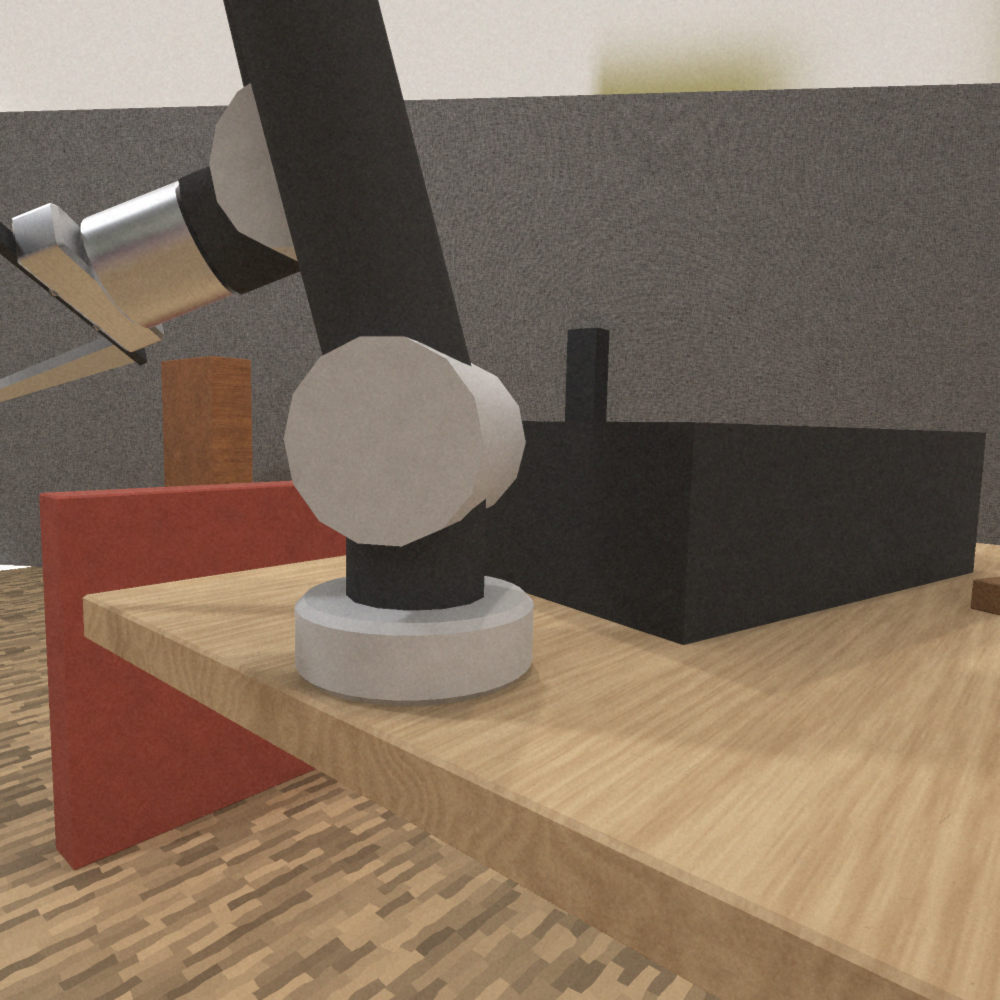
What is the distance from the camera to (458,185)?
352.6 centimetres

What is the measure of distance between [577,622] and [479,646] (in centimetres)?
13.8

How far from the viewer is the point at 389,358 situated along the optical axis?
0.907ft

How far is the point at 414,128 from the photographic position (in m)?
3.521

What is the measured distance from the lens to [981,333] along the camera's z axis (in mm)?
3333

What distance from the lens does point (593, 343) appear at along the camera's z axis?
3444mm

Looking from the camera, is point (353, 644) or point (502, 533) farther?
point (502, 533)

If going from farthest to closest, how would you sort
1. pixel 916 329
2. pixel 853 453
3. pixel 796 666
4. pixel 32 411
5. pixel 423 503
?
pixel 32 411 > pixel 916 329 > pixel 853 453 > pixel 796 666 > pixel 423 503

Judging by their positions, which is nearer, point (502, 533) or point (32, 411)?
point (502, 533)

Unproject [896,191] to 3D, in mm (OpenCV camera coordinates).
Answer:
(1899, -1477, 3311)

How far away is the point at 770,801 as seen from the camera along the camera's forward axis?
21.7 centimetres

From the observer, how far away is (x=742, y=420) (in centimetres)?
349.2

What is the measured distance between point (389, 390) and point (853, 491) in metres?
0.340

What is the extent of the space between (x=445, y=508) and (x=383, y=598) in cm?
5.5

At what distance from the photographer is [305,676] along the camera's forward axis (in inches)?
11.85

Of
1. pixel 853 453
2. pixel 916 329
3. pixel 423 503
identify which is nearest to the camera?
pixel 423 503

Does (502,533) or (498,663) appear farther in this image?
(502,533)

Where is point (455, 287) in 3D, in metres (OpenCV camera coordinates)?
(-0.230, -1.100, 3.579)

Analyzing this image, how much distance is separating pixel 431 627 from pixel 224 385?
102.39 inches

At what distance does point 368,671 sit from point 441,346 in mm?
141

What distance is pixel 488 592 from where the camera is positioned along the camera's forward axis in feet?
1.105

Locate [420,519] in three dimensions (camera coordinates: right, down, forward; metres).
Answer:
(-0.032, 0.008, 0.280)

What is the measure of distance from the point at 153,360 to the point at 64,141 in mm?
1250
